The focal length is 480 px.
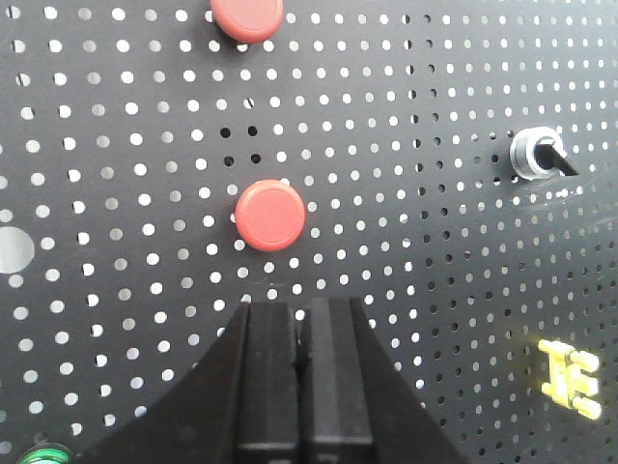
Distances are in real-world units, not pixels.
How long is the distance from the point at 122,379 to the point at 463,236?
0.749ft

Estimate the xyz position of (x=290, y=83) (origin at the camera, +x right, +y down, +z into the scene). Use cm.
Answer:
(-0.4, -7.2, 26.8)

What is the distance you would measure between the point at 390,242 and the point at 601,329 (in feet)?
0.709

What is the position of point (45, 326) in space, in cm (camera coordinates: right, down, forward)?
(-12.2, 5.5, 23.1)

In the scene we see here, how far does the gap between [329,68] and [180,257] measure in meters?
0.137

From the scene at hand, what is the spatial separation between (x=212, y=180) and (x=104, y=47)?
0.272 feet

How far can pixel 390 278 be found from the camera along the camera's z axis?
0.303 meters

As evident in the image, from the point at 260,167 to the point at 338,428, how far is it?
20.3cm

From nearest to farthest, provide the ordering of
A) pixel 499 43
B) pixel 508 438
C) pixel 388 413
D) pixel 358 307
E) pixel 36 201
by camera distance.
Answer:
1. pixel 388 413
2. pixel 358 307
3. pixel 36 201
4. pixel 499 43
5. pixel 508 438

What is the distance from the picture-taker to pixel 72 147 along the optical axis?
0.231 m

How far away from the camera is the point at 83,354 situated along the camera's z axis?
237 millimetres

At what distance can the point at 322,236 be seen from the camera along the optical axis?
282 mm

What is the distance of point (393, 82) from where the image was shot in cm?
29.2

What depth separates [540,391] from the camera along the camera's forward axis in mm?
357

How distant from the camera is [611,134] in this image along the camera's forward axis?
1.242 ft

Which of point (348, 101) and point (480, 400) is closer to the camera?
point (348, 101)

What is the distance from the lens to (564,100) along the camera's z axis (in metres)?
0.352

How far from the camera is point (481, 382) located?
1.104ft

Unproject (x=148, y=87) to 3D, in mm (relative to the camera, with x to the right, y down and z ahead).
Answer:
(-76, -63, 242)

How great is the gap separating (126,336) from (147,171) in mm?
85

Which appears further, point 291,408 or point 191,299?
point 191,299

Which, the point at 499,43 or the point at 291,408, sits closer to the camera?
the point at 291,408

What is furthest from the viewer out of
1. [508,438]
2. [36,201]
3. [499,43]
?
[508,438]
